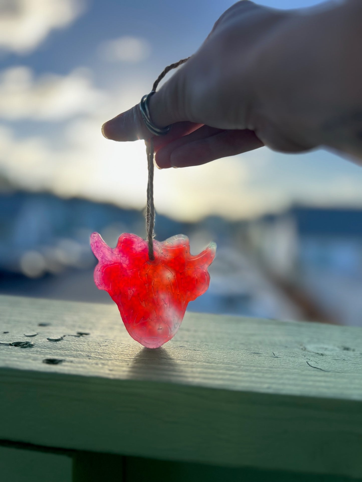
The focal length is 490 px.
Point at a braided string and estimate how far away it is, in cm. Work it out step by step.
Location: (150, 169)
Edges: (149, 258), (168, 65)
Apparent span = √((168 − 149)² + (258 − 65)²) = 194 px
Physical span ≈ 10.2 cm
Depth = focal length × physical span / apparent span = 490 × 10.2 / 194 = 25.8 cm
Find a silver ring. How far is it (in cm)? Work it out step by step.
Location: (148, 118)
Edges: (142, 97), (159, 135)
Apparent span = √((159 − 142)² + (135 − 97)²) = 42 px
Physical span ≈ 2.1 cm
Depth = focal length × physical span / apparent span = 490 × 2.1 / 42 = 24.5 cm
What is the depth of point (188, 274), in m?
0.26
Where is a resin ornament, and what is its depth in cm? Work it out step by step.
Location: (151, 283)
Edges: (92, 249), (191, 300)
Apparent span = √((191 − 92)² + (300 − 249)²) = 111 px
Physical span ≈ 5.8 cm
Depth = focal length × physical span / apparent span = 490 × 5.8 / 111 = 25.6 cm
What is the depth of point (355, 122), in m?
0.19
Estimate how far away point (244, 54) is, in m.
0.20
